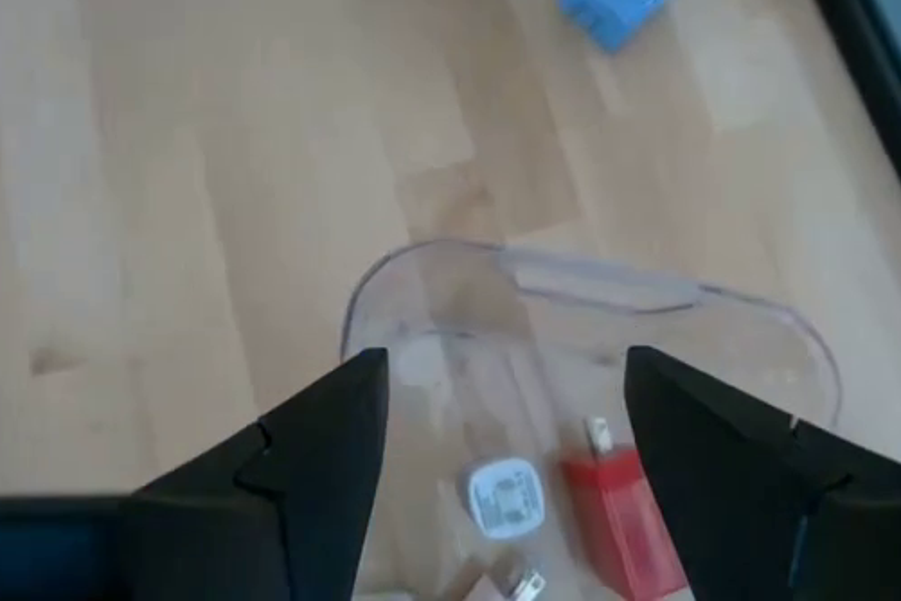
Compared with the fingertips, the tray seen at column 732, row 342 sits off to the side by 13.3 cm right.
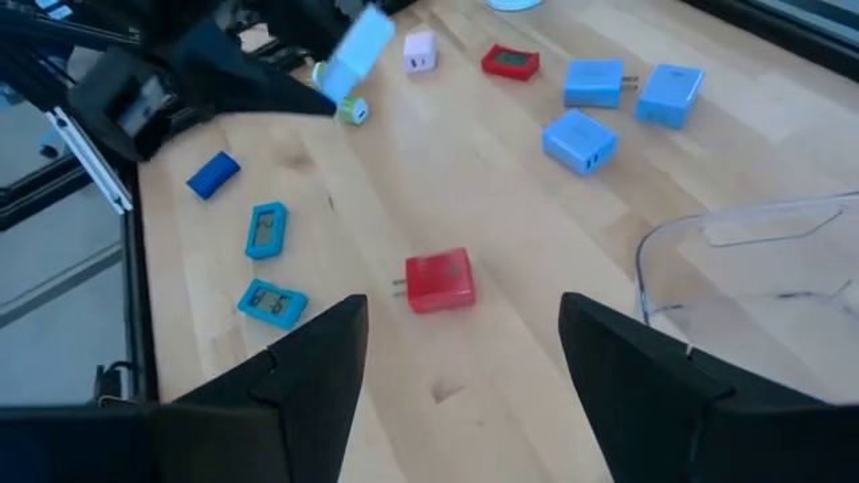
Compared with the fingertips, the red block sits off to the side by 0.4 cm left.
